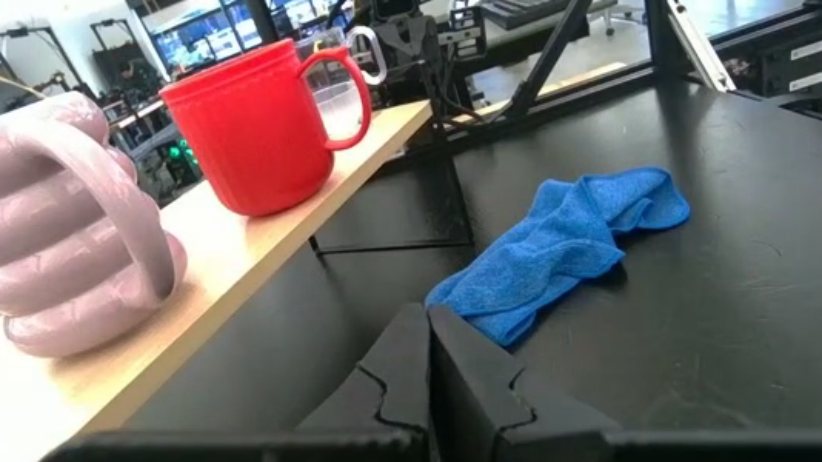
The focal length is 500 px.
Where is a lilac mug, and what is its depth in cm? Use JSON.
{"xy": [26, 193], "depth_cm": 19.9}
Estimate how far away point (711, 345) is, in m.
0.292
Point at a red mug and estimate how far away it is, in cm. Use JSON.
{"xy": [242, 107], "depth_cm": 27.8}
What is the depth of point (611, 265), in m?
0.374
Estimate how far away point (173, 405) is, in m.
0.438
